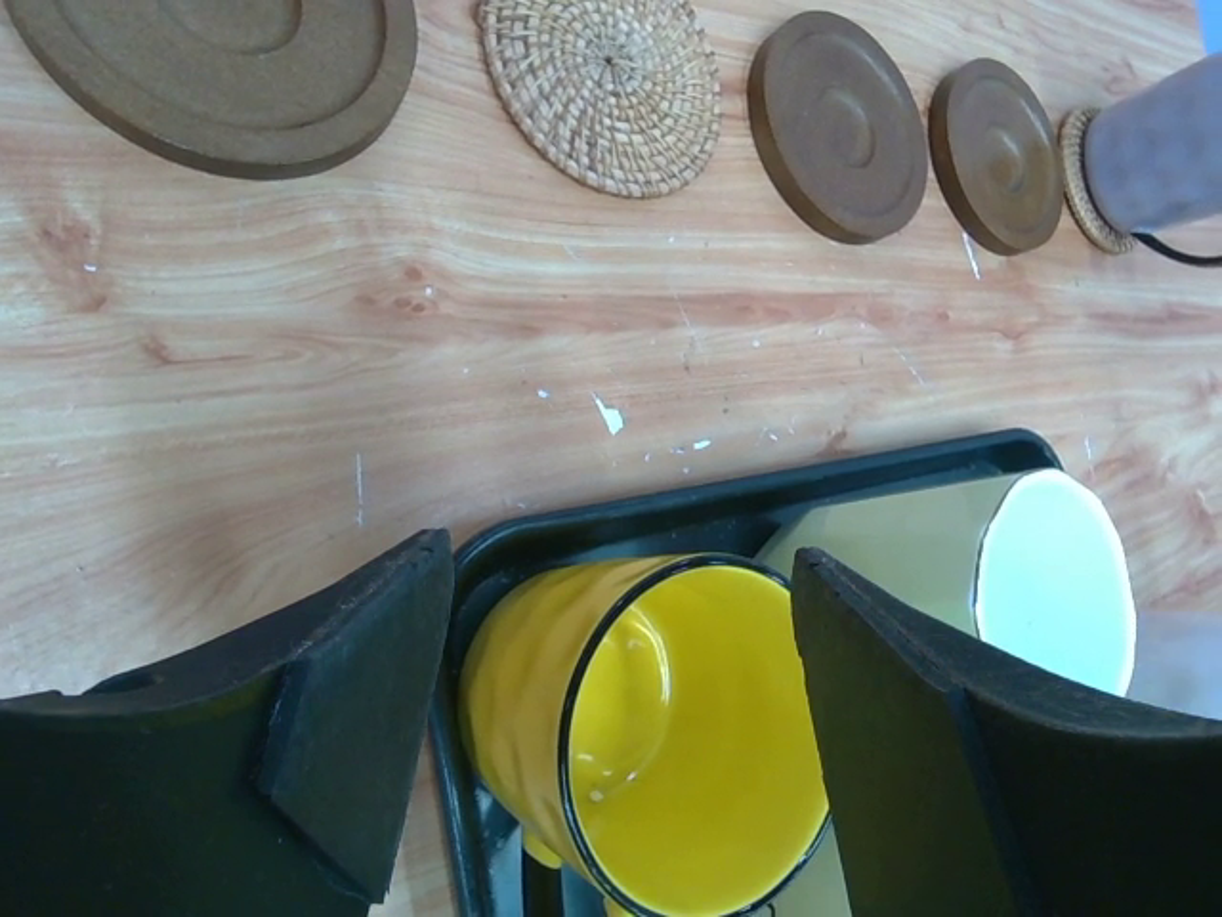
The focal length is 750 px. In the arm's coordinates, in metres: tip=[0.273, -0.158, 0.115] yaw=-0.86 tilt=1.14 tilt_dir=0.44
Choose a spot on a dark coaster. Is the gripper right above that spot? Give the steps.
Dark coaster: at (231, 86)
Where the gripper would land: (473, 573)
Offset right in the image ≈ -0.081 m
Offset up in the image ≈ 0.136 m
Image right, in the arm's axes = (cos(yaw), sin(yaw)) = (cos(-0.86), sin(-0.86)) = (0.652, -0.758)
Image up, in the arm's axes = (-sin(yaw), cos(yaw)) = (0.758, 0.652)
Move = offset right × image right + offset up × image up = -0.081 × (0.652, -0.758) + 0.136 × (0.758, 0.652) = (0.050, 0.150) m
Target = tip + move = (0.273, -0.158) + (0.050, 0.150) = (0.323, -0.008) m
Distance to move = √(0.050² + 0.150²) = 0.158 m
Lined up (within 0.02 m)? 0.158 ≥ 0.02, so no
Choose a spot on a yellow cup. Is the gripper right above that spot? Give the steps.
Yellow cup: at (638, 726)
Where the gripper would land: (473, 573)
Offset right in the image ≈ 0.064 m
Offset up in the image ≈ -0.048 m
Image right, in the arm's axes = (cos(yaw), sin(yaw)) = (cos(-0.86), sin(-0.86)) = (0.652, -0.758)
Image up, in the arm's axes = (-sin(yaw), cos(yaw)) = (0.758, 0.652)
Move = offset right × image right + offset up × image up = 0.064 × (0.652, -0.758) + (-0.048) × (0.758, 0.652) = (0.005, -0.080) m
Target = tip + move = (0.273, -0.158) + (0.005, -0.080) = (0.278, -0.238) m
Distance to move = √(0.005² + (-0.080)²) = 0.080 m
Lined up (within 0.02 m)? 0.080 ≥ 0.02, so no
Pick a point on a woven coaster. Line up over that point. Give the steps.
Woven coaster: at (608, 85)
Where the gripper would land: (473, 573)
Offset right in the image ≈ 0.043 m
Offset up in the image ≈ 0.188 m
Image right, in the arm's axes = (cos(yaw), sin(yaw)) = (cos(-0.86), sin(-0.86)) = (0.652, -0.758)
Image up, in the arm's axes = (-sin(yaw), cos(yaw)) = (0.758, 0.652)
Move = offset right × image right + offset up × image up = 0.043 × (0.652, -0.758) + 0.188 × (0.758, 0.652) = (0.171, 0.090) m
Target = tip + move = (0.273, -0.158) + (0.171, 0.090) = (0.444, -0.068) m
Distance to move = √(0.171² + 0.090²) = 0.193 m
Lined up to begin with (within 0.02 m)? 0.193 ≥ 0.02, so no
